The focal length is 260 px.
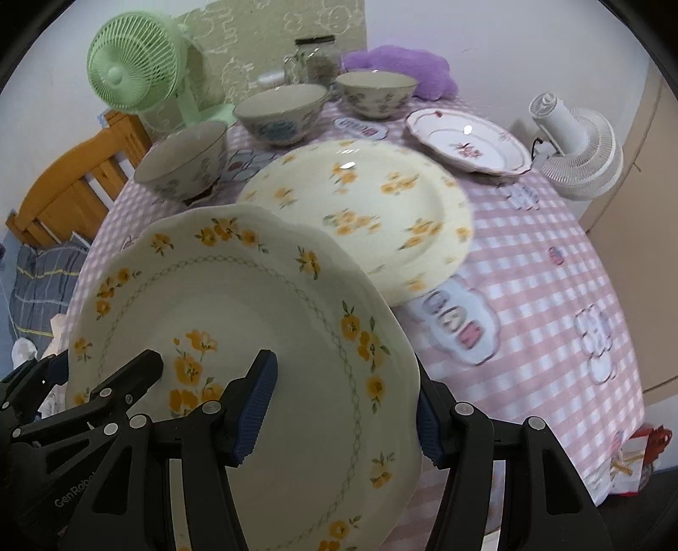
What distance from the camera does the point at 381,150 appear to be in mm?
244

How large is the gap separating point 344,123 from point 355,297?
1.154 ft

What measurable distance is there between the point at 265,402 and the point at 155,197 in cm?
36.4

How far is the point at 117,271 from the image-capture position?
12.3 centimetres

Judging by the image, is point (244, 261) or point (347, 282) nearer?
point (347, 282)

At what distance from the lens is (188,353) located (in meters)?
0.129

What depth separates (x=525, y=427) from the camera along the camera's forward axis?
0.060 m

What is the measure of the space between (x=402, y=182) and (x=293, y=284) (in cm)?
17.4

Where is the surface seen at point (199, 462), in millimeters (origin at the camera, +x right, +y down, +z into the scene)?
(-36, 45, 51)

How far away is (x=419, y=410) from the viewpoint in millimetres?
85

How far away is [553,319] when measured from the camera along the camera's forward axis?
0.171 meters

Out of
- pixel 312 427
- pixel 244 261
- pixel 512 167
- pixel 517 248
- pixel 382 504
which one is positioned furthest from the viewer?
pixel 512 167

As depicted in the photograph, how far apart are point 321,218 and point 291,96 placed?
235 millimetres

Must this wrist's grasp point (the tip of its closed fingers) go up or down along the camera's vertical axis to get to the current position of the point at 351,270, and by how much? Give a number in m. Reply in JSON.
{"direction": "up", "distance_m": 0.045}

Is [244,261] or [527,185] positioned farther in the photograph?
[527,185]

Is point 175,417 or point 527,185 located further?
point 527,185

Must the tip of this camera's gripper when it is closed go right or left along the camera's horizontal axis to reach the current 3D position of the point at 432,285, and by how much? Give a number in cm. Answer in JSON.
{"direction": "right", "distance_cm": 6.0}

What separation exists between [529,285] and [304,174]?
9.49 inches

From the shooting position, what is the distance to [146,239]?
4.94 inches

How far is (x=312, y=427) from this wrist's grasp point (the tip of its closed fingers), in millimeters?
36

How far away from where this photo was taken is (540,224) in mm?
222

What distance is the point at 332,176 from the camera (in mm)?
252

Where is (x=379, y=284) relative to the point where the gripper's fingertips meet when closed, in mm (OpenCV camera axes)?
(26, -40, 33)

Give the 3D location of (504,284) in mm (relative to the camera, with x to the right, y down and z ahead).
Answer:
(144, -6, 192)

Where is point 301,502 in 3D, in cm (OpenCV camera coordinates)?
(-1.7, 10.2, 9.4)

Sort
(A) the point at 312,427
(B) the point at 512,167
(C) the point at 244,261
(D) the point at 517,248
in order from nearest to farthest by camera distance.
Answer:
(A) the point at 312,427 < (C) the point at 244,261 < (D) the point at 517,248 < (B) the point at 512,167

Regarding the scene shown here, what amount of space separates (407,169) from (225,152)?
0.200m
